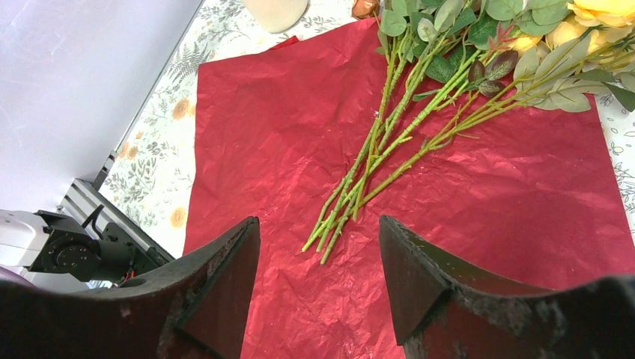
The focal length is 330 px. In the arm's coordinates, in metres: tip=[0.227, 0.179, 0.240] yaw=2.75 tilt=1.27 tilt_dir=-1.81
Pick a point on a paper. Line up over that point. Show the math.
Paper: at (508, 197)
Going straight down, the gripper lands at: (418, 269)
Offset right in the picture ~ 0.095 m
Offset up in the picture ~ 0.065 m
Picture right, in the arm's axes = (cos(yaw), sin(yaw)) = (cos(2.75), sin(2.75)) = (-0.924, 0.382)
Picture up, in the arm's axes = (-sin(yaw), cos(yaw)) = (-0.382, -0.924)
Move = offset right * picture right + offset up * picture up = 0.095 * (-0.924, 0.382) + 0.065 * (-0.382, -0.924) = (-0.113, -0.024) m
New position = tip + move = (0.227, 0.179) + (-0.113, -0.024) = (0.114, 0.155) m
Distance to move = sqrt((-0.113)**2 + (-0.024)**2) = 0.116 m
Lined up to begin with (within 0.02 m)? 0.116 >= 0.02, so no
